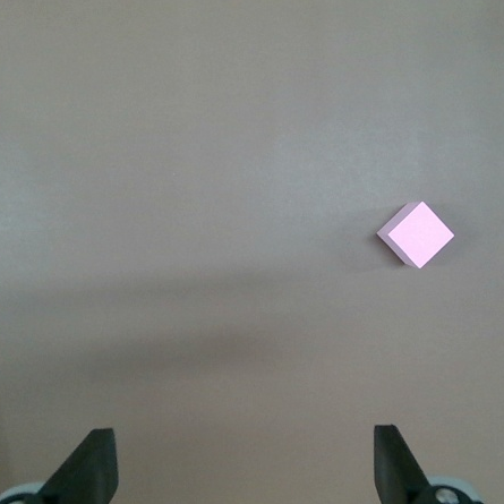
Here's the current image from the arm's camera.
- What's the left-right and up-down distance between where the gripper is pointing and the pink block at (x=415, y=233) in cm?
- Right 18.6 cm; up 6.3 cm
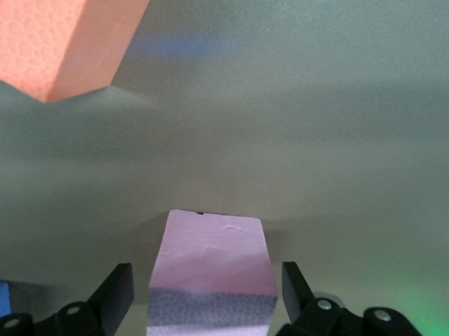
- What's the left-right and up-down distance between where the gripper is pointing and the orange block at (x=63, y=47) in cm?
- Left 3.8 cm; up 10.5 cm
